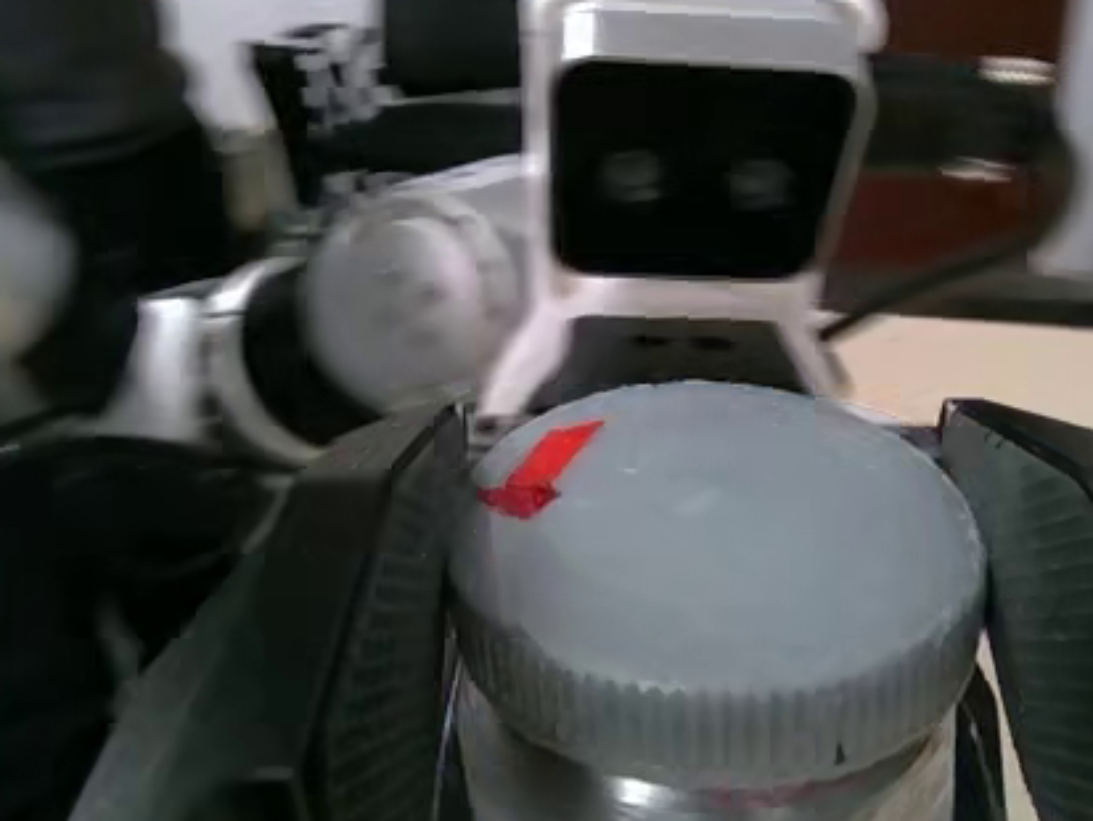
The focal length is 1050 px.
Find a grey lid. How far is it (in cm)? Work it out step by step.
Location: (737, 605)
Edges: (457, 554), (980, 616)
Size in the image = sqrt((980 - 457)^2 + (616 - 554)^2) = 527 px
Real size ≈ 4.1 cm
Distance from the camera = focal length * real size / size in the image = 1050 * 4.1 / 527 = 8.2 cm
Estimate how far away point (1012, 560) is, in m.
0.085
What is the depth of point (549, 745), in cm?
7.9
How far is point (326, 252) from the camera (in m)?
0.282
